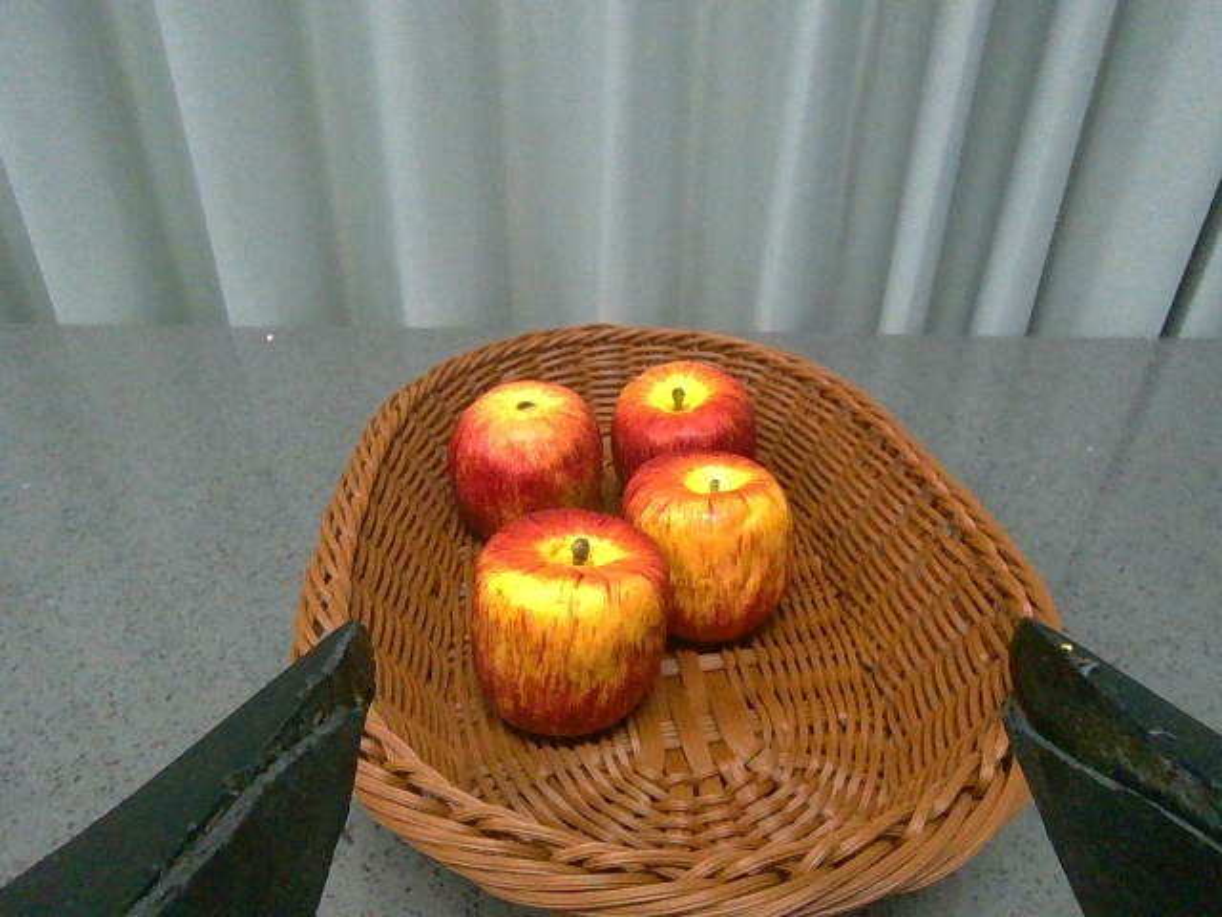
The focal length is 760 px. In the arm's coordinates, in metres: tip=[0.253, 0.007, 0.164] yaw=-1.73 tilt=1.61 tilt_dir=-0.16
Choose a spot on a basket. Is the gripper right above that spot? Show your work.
Basket: at (917, 574)
Spot straight below the gripper: below the picture
Offset right in the picture ≈ 0.111 m
Offset up in the picture ≈ 0.157 m
Picture right, in the arm's axes = (cos(yaw), sin(yaw)) = (cos(-1.73), sin(-1.73)) = (-0.159, -0.987)
Picture up, in the arm's axes = (-sin(yaw), cos(yaw)) = (0.987, -0.159)
Move = offset right × picture right + offset up × picture up = 0.111 × (-0.159, -0.987) + 0.157 × (0.987, -0.159) = (0.137, -0.135) m
New position = tip + move = (0.253, 0.007) + (0.137, -0.135) = (0.390, -0.128) m
Distance to move = √(0.137² + (-0.135)²) = 0.192 m
Lined up (within 0.02 m)? 0.192 ≥ 0.02, so no
